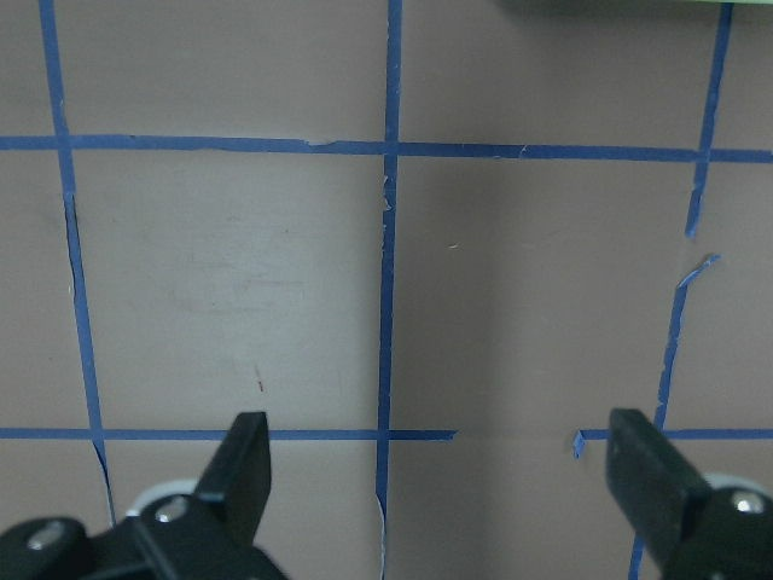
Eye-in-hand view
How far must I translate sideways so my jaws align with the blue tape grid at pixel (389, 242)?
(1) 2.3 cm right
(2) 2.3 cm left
2
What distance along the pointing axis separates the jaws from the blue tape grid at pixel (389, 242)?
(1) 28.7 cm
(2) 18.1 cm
1
